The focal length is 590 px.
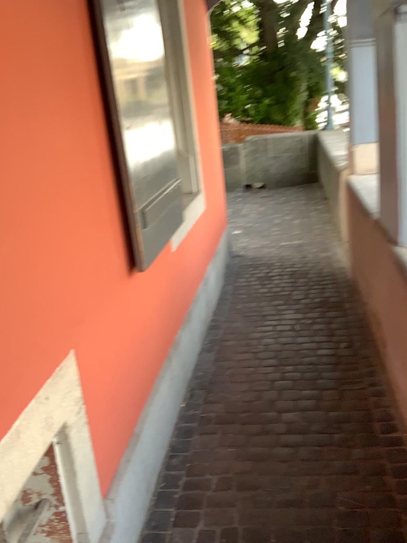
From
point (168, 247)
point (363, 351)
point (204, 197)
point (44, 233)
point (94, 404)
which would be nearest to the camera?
point (44, 233)

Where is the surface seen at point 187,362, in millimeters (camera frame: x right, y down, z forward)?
(-81, 482, 3104)

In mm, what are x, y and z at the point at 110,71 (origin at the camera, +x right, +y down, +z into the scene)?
(-305, -663, 1961)

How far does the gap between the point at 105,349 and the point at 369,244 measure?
182 cm

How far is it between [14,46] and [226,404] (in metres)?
1.89

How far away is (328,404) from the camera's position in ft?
8.80

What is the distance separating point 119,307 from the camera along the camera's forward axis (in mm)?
2044

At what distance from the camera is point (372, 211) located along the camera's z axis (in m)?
3.35

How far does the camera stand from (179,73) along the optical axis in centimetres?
338

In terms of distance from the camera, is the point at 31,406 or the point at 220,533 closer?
the point at 31,406

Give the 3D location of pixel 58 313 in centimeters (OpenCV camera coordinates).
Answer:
(-37, 11, 153)

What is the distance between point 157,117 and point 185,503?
5.25 ft

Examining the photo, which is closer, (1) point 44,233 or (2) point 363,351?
(1) point 44,233

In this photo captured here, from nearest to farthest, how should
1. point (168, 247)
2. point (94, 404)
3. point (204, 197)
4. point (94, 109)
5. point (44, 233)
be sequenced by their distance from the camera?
point (44, 233) < point (94, 404) < point (94, 109) < point (168, 247) < point (204, 197)

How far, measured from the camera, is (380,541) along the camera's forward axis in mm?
1854

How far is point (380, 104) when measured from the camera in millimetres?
2518

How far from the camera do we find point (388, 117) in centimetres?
243

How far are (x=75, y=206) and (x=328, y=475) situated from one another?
1.37 meters

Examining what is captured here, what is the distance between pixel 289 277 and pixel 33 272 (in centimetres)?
323

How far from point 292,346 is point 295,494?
4.15 feet

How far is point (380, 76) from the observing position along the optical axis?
8.20ft

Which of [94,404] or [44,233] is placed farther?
[94,404]

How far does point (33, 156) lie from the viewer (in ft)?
4.75
